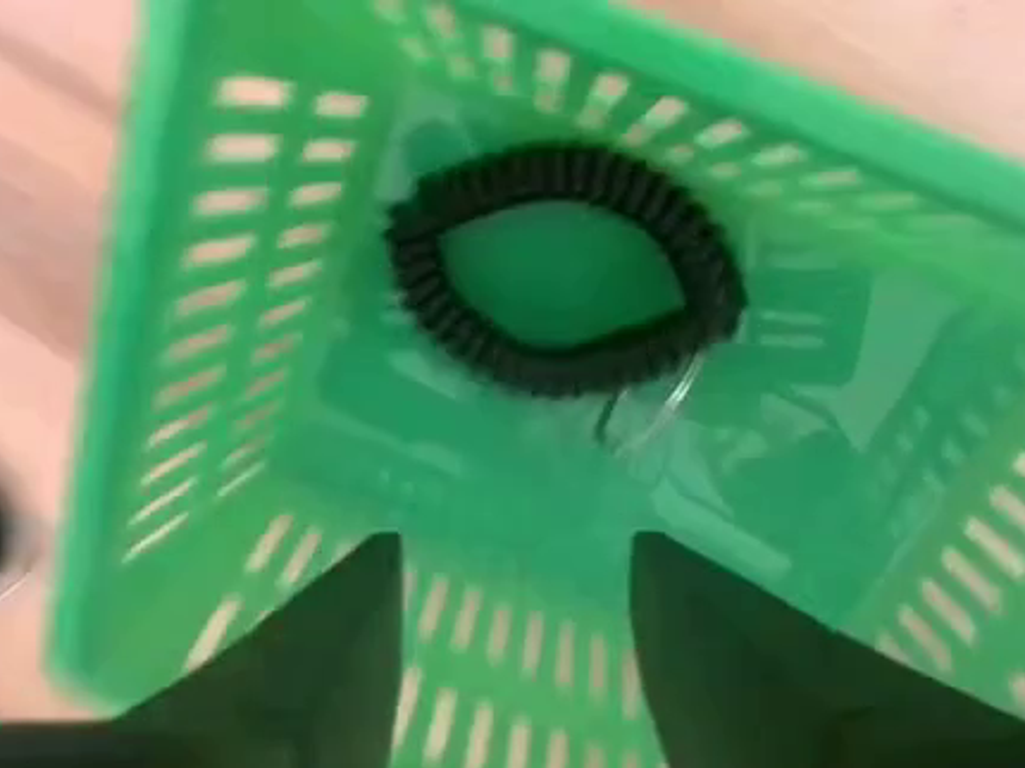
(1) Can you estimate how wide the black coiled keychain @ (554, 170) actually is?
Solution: 5.2 cm.
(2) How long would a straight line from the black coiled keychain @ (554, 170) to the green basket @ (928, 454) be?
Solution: 8.7 cm.
